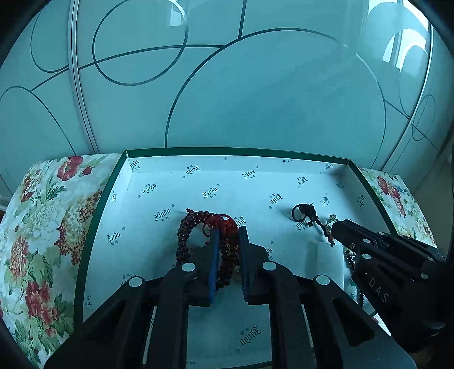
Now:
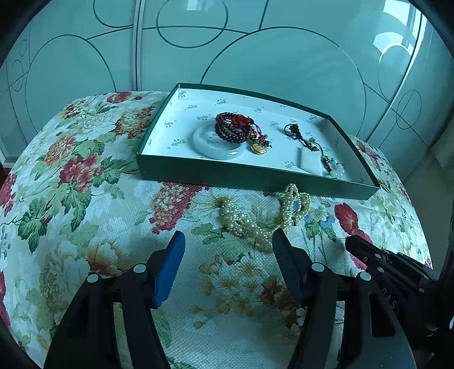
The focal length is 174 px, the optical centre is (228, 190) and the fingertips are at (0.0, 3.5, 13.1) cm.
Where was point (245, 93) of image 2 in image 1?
[226, 152]
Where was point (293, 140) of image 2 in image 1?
[305, 229]
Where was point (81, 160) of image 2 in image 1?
[37, 289]
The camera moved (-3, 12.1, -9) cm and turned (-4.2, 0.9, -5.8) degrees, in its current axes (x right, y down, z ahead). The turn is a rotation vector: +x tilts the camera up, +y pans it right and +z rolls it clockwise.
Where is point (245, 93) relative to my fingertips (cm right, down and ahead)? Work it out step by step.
In image 1: (226, 152)
Lens distortion: too large to triangulate
Estimated depth ≈ 29.0 cm
Right of the camera ≈ 3.0 cm
Down from the camera ≈ -18.1 cm
From the fingertips = (right, down, depth) - fingertips = (3.0, -18.1, 29.0) - (0.0, 3.5, 13.1) = (3.0, -21.6, 15.9) cm
Would the fingertips close on that exact spot? no
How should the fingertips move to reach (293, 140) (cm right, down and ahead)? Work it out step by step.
In image 1: (305, 229)
Lens distortion: too large to triangulate
Estimated depth ≈ 27.0 cm
Right of the camera ≈ 10.8 cm
Down from the camera ≈ -8.3 cm
From the fingertips = (right, down, depth) - fingertips = (10.8, -8.3, 27.0) - (0.0, 3.5, 13.1) = (10.8, -11.8, 13.9) cm
Would the fingertips close on that exact spot? no
